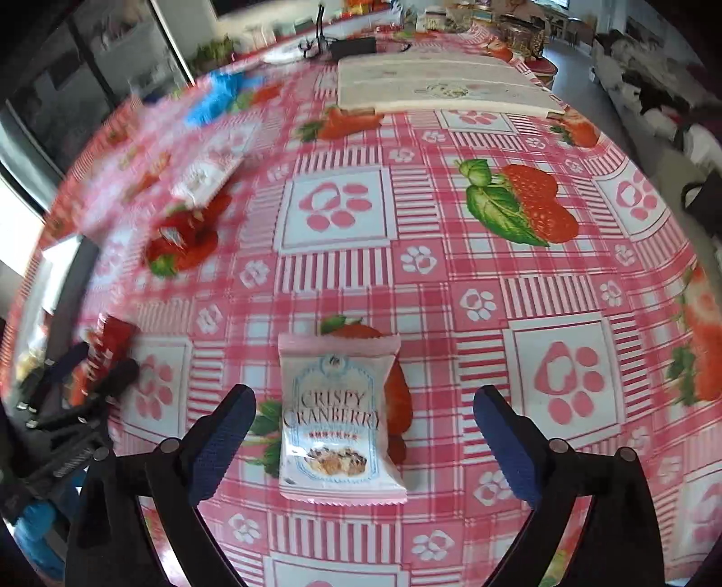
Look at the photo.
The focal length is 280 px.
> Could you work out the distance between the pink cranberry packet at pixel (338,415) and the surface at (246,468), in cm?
6.7 cm
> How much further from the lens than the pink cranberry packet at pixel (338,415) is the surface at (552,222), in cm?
4.3 cm
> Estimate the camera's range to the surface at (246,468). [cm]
11.8 cm
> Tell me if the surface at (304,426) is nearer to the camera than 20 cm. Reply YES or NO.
YES
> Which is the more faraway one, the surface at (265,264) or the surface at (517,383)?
the surface at (265,264)
